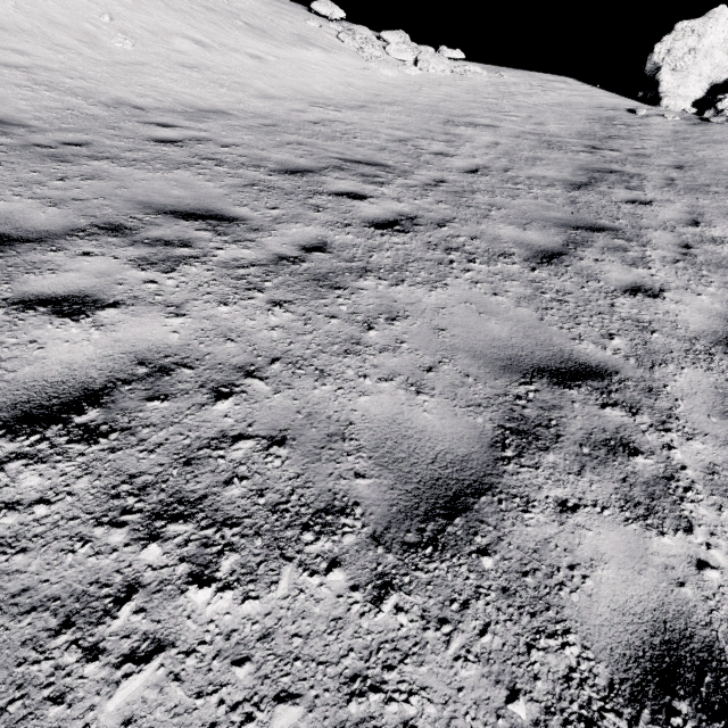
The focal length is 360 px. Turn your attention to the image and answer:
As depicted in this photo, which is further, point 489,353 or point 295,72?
point 295,72

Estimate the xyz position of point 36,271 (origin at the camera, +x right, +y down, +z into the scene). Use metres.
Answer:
(-2.59, -0.74, 2.89)

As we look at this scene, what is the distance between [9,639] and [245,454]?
1054mm

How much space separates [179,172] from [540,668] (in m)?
6.23

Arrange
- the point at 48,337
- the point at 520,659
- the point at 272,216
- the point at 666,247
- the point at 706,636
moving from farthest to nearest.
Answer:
the point at 666,247
the point at 272,216
the point at 48,337
the point at 706,636
the point at 520,659

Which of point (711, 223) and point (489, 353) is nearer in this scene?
point (489, 353)

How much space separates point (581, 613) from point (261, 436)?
179cm

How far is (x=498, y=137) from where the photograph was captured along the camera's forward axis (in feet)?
33.6

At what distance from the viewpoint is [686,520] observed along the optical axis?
2088mm

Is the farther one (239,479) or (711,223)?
(711,223)

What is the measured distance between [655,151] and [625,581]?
13075 millimetres

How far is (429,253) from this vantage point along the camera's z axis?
4.46m

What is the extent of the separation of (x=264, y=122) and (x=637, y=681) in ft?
33.2

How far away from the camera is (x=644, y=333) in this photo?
12.0 ft

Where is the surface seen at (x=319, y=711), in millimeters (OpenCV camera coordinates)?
(-158, 1223, 1281)

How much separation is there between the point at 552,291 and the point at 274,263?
3.07 metres

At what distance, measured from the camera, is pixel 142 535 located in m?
1.63

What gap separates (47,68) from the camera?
24.2 feet

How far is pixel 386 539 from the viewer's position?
1761mm

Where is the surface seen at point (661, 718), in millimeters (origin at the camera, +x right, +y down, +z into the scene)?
(1148, 1367, 1404)

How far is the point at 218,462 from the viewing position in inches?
76.7

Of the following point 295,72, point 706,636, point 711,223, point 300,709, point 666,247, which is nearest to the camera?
point 300,709

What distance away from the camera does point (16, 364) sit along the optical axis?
2209 millimetres
